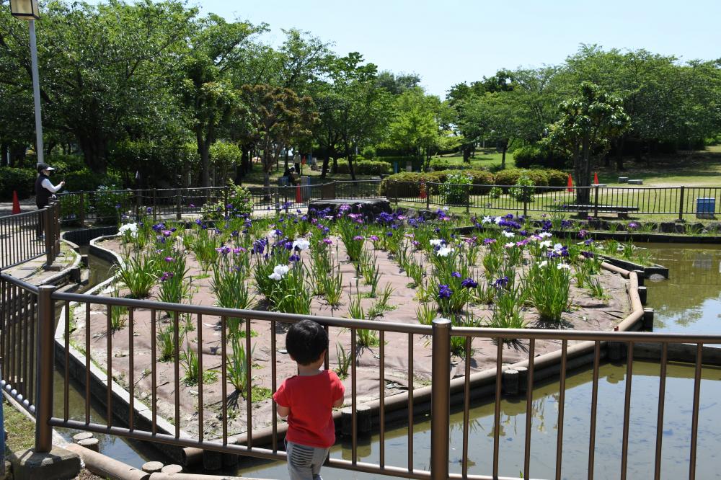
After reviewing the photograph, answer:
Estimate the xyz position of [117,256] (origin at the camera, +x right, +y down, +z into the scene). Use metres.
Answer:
(-4.70, 0.33, 13.48)

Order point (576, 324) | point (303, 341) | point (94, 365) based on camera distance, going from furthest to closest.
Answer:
point (576, 324) > point (94, 365) > point (303, 341)

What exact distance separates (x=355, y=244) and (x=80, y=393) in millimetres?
5583

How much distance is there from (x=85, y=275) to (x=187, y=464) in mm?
8453

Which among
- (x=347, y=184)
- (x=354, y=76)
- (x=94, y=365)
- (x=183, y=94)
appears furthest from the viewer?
(x=354, y=76)

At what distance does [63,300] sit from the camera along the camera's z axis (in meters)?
4.14

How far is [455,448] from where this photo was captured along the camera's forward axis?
18.4ft

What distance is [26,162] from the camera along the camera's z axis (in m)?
35.2

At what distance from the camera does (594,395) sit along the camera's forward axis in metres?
3.34

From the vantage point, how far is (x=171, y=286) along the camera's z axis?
8.41 m

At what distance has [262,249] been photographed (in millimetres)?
9484

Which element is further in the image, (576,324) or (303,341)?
(576,324)

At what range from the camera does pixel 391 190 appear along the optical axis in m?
27.5

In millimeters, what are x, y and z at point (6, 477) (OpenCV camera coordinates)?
(-2041, 1368, 4004)

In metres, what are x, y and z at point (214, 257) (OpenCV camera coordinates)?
(-2.39, 0.29, 11.40)

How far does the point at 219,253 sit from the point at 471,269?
14.5 feet

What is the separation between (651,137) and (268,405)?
42303 mm

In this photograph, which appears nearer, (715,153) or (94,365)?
(94,365)

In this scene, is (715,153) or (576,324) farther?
(715,153)

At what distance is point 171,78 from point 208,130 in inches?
115

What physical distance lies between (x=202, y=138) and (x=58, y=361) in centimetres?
2330

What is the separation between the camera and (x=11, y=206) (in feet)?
84.5

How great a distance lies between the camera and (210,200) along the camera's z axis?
22125mm
